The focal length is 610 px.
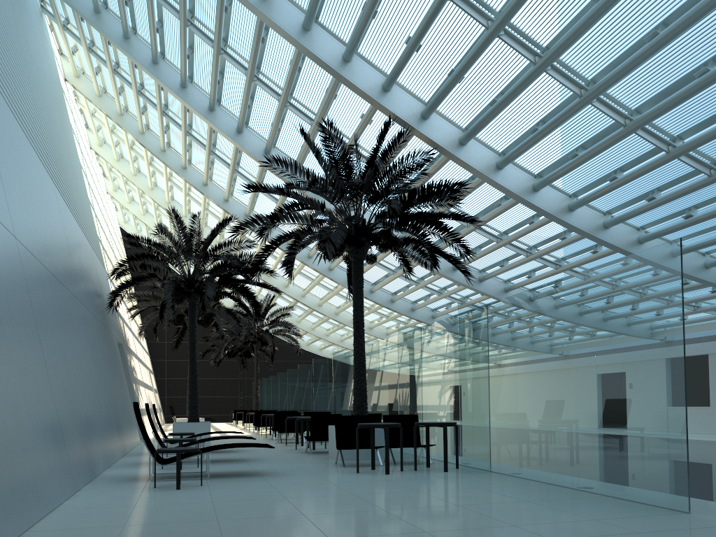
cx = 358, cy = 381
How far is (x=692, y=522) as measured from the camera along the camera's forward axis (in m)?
5.36

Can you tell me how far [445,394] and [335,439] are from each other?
2.17 m

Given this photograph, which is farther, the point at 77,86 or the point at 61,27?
the point at 77,86

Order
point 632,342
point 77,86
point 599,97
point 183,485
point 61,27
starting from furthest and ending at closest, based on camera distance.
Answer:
point 77,86, point 61,27, point 599,97, point 183,485, point 632,342

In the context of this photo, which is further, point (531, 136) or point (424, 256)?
point (424, 256)

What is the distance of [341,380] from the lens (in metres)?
17.8

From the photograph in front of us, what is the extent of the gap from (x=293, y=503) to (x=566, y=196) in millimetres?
10181

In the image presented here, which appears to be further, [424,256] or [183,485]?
[424,256]

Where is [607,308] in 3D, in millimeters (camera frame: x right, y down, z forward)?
(2827, -839, 6913)

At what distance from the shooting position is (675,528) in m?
5.13

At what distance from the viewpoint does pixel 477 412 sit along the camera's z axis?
9542 millimetres

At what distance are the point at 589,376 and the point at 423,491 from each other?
2.41 metres

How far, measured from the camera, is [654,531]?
5.00 meters

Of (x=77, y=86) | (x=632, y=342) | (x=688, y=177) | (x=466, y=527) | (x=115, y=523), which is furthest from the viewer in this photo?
(x=77, y=86)

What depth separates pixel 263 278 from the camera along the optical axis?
98.0ft

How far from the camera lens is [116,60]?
19.6 m

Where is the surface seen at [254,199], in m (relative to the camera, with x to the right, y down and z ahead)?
(-3.71, -6.51, 21.78)

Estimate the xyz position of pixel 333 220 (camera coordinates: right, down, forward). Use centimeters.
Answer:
(-43, -291, 1098)

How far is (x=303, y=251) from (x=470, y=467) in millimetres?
16604

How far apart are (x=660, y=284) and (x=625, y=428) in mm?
1565

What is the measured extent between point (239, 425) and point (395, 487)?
27.8 m

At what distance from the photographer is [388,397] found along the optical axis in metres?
14.4

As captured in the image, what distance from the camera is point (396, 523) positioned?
18.0 feet
